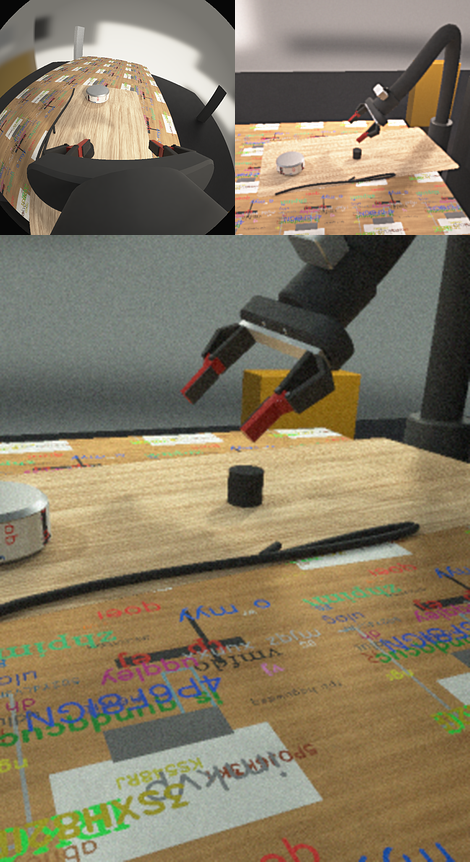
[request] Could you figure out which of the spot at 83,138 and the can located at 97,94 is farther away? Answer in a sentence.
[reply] Between the spot at 83,138 and the can located at 97,94, the more distant from the lens is the can located at 97,94.
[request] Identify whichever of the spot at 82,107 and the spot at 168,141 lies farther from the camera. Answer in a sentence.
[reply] When the spot at 82,107 and the spot at 168,141 are compared by camera distance, the farther is the spot at 82,107.
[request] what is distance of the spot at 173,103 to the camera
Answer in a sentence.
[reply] From the viewpoint of this photo, the spot at 173,103 is 234.2 centimeters away.
